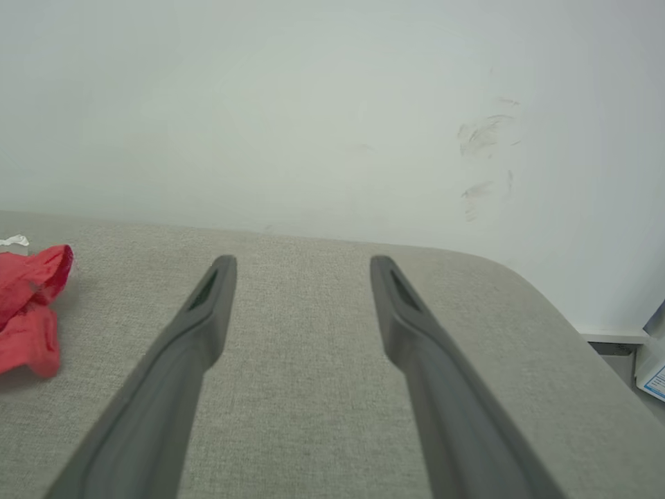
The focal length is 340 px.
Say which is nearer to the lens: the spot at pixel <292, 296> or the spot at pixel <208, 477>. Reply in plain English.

That would be the spot at pixel <208, 477>.

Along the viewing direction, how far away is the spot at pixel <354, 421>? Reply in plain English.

Roughly 21.2 centimetres from the viewpoint.

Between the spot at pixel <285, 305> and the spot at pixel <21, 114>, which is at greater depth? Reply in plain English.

The spot at pixel <21, 114> lies farther out.

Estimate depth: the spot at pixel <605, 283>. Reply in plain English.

I'd estimate 74.1 centimetres.

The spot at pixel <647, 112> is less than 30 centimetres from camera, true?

no

